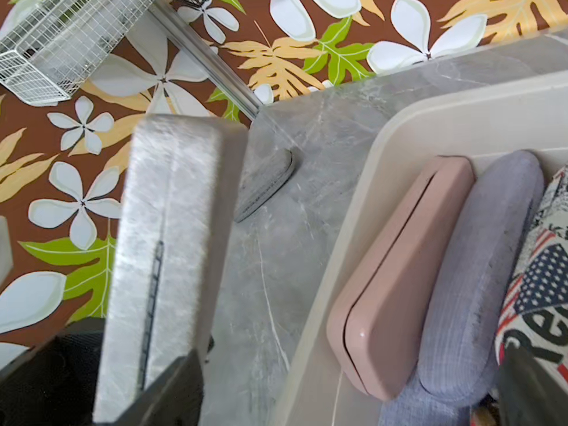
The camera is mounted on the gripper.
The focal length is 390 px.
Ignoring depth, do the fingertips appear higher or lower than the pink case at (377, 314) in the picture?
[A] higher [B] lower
[B]
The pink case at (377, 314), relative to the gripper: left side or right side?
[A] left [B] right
[B]
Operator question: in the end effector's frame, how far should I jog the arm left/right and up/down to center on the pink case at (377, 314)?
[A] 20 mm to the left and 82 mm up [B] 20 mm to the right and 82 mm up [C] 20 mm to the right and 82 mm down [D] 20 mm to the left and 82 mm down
[C]
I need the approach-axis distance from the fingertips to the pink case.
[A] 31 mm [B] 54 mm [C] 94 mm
[C]
